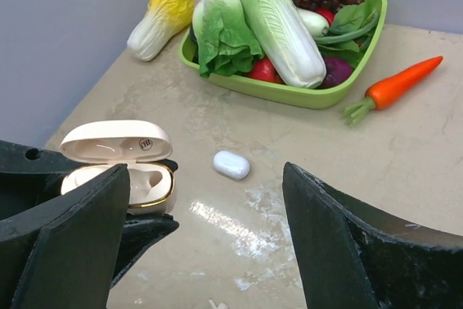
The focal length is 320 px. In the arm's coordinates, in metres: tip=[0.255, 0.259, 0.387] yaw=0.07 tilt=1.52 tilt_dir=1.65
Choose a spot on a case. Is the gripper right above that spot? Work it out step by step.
Case: at (154, 184)
Where the gripper would land: (288, 301)
Gap right in the picture: about -0.027 m
Gap up in the picture: about -0.001 m
Picture right, in the arm's axes = (cos(yaw), sin(yaw)) = (cos(0.07), sin(0.07)) = (0.998, 0.070)
Picture up, in the arm's axes = (-sin(yaw), cos(yaw)) = (-0.070, 0.998)
Move = gap right * picture right + gap up * picture up = -0.027 * (0.998, 0.070) + (-0.001) * (-0.070, 0.998) = (-0.027, -0.003) m
Goal = tip + move = (0.255, 0.259) + (-0.027, -0.003) = (0.228, 0.256) m
Length of the move = sqrt((-0.027)^2 + (-0.003)^2) = 0.027 m
Lined up (within 0.02 m)? 0.027 >= 0.02, so no
